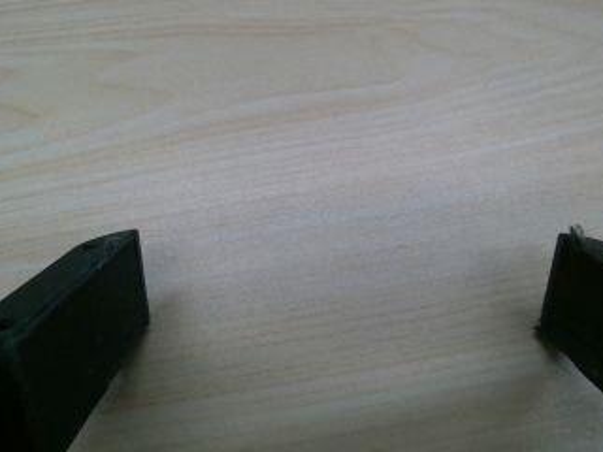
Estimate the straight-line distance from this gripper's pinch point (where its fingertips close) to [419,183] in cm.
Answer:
2.9

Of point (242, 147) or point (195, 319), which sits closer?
point (195, 319)

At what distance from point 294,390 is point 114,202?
70mm

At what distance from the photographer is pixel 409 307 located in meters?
0.099

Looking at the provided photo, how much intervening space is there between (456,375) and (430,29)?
0.116m

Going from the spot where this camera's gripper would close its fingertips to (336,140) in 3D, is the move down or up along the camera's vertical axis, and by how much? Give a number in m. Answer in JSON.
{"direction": "up", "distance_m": 0.033}

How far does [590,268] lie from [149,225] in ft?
0.326

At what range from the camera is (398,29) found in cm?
14.3

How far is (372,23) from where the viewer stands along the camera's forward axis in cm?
14.5

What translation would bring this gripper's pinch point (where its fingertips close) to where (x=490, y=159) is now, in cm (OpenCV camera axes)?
(4.4, -2.7, 0.4)

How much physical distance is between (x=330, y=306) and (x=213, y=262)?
0.032 m

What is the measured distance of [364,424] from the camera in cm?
8.7

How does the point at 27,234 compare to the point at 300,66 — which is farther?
the point at 300,66

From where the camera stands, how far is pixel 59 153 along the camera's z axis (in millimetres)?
122

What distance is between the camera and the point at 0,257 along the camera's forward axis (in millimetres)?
107

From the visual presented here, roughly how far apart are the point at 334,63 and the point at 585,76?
8.2 cm

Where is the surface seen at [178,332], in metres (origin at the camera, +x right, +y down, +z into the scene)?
(-0.029, 0.025, 0.097)

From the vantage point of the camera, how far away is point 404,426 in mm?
87

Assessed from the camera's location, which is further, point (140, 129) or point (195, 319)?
point (140, 129)

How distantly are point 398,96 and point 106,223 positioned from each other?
0.309 ft

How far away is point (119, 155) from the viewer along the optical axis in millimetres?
121

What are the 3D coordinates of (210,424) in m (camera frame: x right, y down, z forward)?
(-0.020, 0.043, 0.088)

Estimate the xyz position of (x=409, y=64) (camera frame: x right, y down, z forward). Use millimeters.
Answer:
(36, -54, 135)

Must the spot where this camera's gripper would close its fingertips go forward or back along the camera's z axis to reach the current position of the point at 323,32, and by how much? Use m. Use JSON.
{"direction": "forward", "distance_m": 0.029}

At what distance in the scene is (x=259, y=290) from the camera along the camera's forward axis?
0.101m
